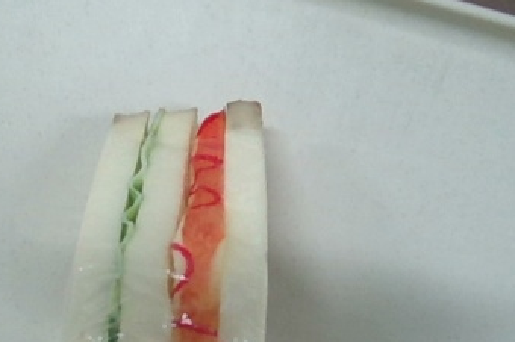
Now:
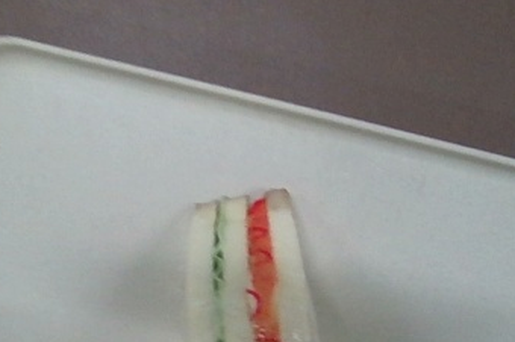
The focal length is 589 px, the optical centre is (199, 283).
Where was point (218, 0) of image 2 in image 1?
out of view
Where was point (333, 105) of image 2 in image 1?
out of view
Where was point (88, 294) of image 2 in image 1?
out of view
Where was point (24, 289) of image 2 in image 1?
out of view
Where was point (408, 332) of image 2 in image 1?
[416, 288]
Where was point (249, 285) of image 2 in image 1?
[185, 198]
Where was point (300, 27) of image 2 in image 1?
out of view
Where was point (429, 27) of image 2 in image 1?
out of view
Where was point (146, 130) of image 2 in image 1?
out of view
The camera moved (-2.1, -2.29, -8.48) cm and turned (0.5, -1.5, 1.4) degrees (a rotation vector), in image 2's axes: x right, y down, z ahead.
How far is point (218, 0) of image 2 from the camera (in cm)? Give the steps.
Same point in image 1: out of view, so can't triangulate
Depth: about 27.1 cm
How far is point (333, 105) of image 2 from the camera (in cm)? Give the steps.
Same point in image 1: out of view, so can't triangulate
Depth: about 27.6 cm
